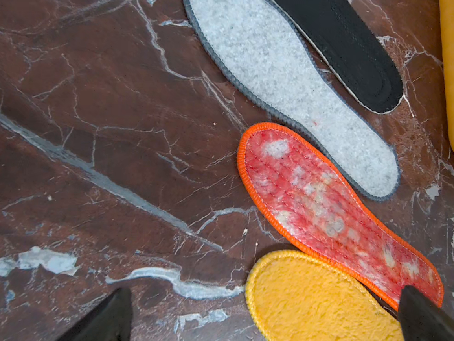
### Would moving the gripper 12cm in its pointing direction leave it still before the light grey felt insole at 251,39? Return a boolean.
true

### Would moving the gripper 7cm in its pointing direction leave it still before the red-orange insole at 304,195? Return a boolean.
true

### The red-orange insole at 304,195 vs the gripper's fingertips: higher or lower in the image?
higher

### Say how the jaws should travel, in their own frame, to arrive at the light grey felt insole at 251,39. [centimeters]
1.3cm to the left, 6.5cm up, 18.4cm forward

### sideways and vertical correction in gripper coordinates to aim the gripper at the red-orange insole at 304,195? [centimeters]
3.2cm to the right, 4.5cm down

